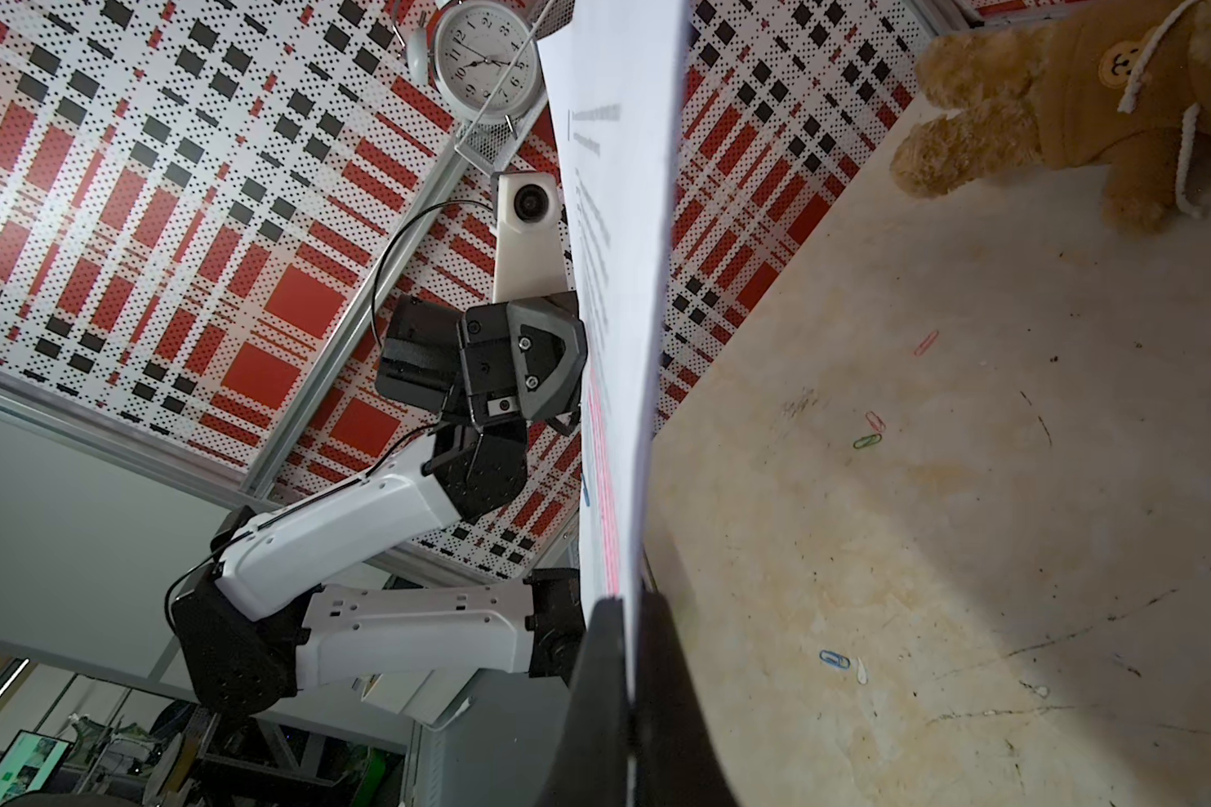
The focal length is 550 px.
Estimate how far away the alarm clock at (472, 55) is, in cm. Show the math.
Physical size ≈ 10.9 cm
Edge pixels: (441, 96), (511, 7)
Size in pixels = √((511 − 441)² + (96 − 7)²) = 113 px
Distance from the camera = focal length × physical size / size in pixels = 550 × 10.9 / 113 = 53.1 cm
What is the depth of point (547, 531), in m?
0.880
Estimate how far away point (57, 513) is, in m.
0.735
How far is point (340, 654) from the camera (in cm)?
45.9
